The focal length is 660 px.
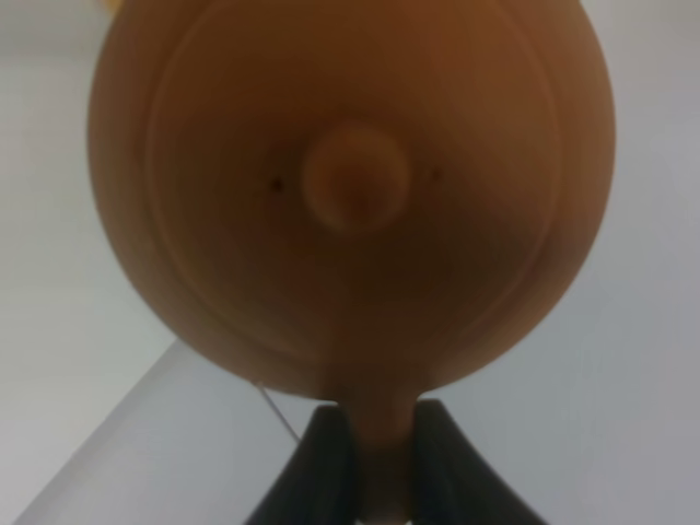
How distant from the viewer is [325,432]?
0.102 meters

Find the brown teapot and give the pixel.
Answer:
(350,197)

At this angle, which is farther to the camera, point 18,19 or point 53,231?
point 53,231

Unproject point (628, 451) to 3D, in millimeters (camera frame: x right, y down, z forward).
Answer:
(173, 118, 421)

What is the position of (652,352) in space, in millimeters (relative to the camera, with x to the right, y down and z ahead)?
(178, 53, 400)

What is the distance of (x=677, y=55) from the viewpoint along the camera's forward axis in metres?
0.348

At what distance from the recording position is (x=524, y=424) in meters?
0.433

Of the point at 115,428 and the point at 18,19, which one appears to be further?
the point at 115,428

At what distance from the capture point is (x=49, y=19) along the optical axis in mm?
180

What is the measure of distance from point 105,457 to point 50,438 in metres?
0.074

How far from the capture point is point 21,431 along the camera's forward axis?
0.410 metres

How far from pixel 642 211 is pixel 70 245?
0.975 ft

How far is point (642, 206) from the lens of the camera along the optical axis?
1.235 ft

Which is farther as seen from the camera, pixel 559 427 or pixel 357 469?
pixel 559 427

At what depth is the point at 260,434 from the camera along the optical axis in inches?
18.81

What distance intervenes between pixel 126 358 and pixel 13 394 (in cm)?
7.7

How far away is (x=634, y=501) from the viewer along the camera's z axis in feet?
1.384

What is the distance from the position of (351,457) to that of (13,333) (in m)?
0.252
